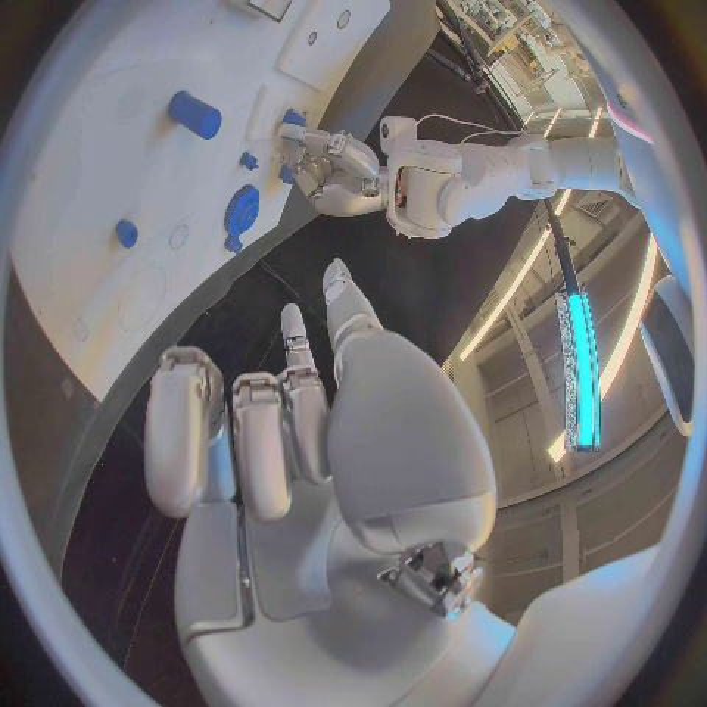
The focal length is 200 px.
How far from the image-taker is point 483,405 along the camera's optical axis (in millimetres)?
2281

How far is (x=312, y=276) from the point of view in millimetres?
1022

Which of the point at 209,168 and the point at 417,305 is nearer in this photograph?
the point at 209,168

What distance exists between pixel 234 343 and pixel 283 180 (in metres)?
0.641

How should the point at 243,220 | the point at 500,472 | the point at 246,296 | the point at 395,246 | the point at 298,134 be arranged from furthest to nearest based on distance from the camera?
1. the point at 500,472
2. the point at 395,246
3. the point at 246,296
4. the point at 243,220
5. the point at 298,134

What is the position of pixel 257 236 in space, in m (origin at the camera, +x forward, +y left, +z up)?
(0.326, 0.169, 0.176)

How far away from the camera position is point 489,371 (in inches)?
95.46

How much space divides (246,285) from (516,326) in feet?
9.700

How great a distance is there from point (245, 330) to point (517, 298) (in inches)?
143.57

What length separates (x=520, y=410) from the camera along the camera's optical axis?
2052 mm

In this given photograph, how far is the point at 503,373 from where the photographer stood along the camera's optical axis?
7.476ft

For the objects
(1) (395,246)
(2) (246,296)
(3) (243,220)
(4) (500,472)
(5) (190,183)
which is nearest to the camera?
(5) (190,183)

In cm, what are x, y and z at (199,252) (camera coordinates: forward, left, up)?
(19.2, 18.1, 9.9)

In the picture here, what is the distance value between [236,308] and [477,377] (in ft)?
9.148

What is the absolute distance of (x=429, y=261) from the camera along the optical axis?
1.026m

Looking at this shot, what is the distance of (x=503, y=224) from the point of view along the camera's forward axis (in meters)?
0.932

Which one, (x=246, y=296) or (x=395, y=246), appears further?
(x=395, y=246)

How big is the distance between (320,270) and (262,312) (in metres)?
0.352

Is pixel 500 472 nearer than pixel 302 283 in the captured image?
No

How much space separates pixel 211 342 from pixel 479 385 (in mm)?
2883

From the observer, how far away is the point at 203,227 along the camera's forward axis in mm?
175

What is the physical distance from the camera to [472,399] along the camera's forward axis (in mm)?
2128

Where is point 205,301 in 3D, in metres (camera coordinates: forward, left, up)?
(0.276, 0.235, 0.069)
